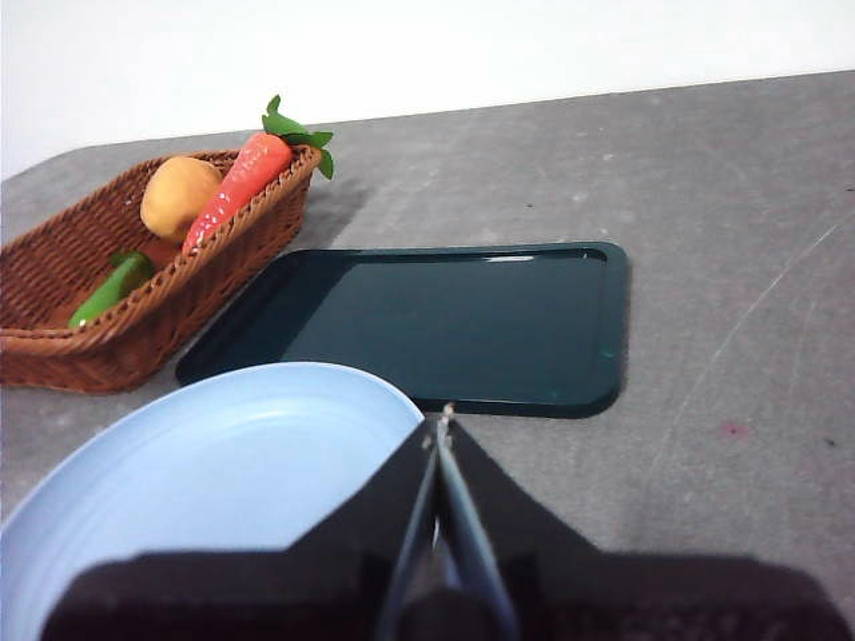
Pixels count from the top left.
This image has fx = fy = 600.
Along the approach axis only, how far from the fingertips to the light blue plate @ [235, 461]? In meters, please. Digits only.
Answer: 0.147
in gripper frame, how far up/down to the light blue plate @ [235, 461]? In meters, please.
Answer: down: 0.101
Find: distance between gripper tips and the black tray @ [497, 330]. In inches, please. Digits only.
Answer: 9.3
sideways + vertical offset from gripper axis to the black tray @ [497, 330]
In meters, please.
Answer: right: 0.035, down: 0.063
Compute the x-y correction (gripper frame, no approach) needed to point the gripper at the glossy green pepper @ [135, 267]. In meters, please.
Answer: left: 0.219, down: 0.052
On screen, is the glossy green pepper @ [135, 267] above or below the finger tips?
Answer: Above
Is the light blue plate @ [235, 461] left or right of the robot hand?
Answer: left
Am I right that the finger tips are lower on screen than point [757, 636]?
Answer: No
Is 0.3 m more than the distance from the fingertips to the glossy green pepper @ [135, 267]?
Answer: No
